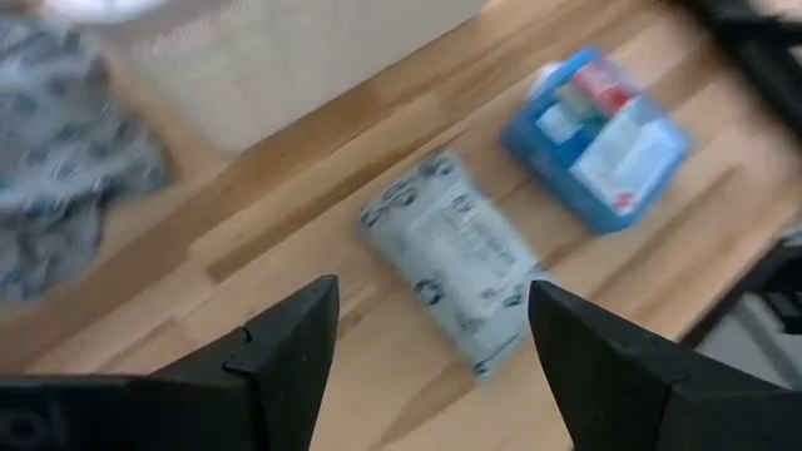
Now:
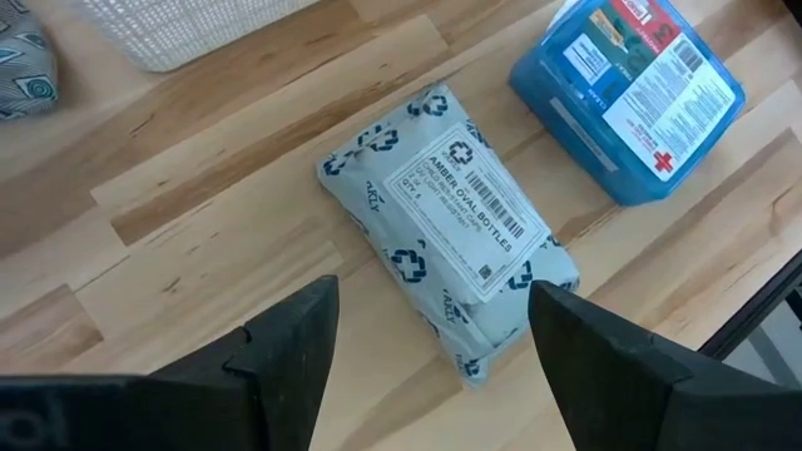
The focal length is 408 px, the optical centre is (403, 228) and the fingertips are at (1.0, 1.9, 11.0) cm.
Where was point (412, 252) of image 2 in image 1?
[430, 282]
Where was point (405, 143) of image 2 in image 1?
[421, 198]
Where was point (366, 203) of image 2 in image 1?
[393, 246]
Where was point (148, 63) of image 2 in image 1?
[227, 146]
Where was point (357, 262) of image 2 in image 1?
[387, 291]
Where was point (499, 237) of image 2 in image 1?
[495, 267]
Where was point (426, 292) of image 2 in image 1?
[442, 311]
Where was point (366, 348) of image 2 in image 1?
[398, 358]
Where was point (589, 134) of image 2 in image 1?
[563, 181]
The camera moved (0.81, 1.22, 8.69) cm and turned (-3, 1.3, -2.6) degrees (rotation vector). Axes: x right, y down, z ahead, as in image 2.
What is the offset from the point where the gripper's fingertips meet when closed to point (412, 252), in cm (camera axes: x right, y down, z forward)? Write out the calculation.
Match in image 1: (430, 282)
Lens distortion: small
With the camera's turn undone = (430, 282) rotated by (3, -1.3, 2.6) degrees = (419, 261)
Disparity in y = 261 − 252 = 9 px, too small to triangulate
Estimated depth ≈ 25.2 cm
Right of the camera = (x − centre x) × depth ÷ focal length = (412 − 403) × 25.2 ÷ 408 = 0.6 cm
Down from the camera = (y − centre y) × depth ÷ focal length = (252 − 228) × 25.2 ÷ 408 = 1.5 cm
Offset = (right, down, depth) − fingertips = (0.6, 1.5, 25.2) − (1.0, 1.9, 11.0) = (-0.4, -0.4, 14.2) cm
Would the fingertips close on that exact spot? no
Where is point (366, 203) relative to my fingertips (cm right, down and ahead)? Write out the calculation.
Match in image 1: (393, 246)
Lens distortion: small
With the camera's turn undone = (393, 246) rotated by (3, -1.3, 2.6) degrees = (383, 224)
Disparity in y = 224 − 203 = 21 px
Pixels from centre = 224 − 228 = -4 px
Depth = (focal length × move down − pixels from centre × move ahead) ÷ disparity = (408 × 1.22 − (-4) × 8.69) ÷ 21 = (497.76 − (-34.76)) ÷ 21 = 532.52 ÷ 21 = 25.4 cm
Right of the camera = (x − centre x) × depth ÷ focal length = (366 − 403) × 25.4 ÷ 408 = -2.3 cm
Down from the camera = (y − centre y) × depth ÷ focal length = (203 − 228) × 25.4 ÷ 408 = -1.6 cm
Offset = (right, down, depth) − fingertips = (-2.3, -1.6, 25.4) − (1.0, 1.9, 11.0) = (-3.3, -3.5, 14.4) cm
Would the fingertips close on that exact spot? no
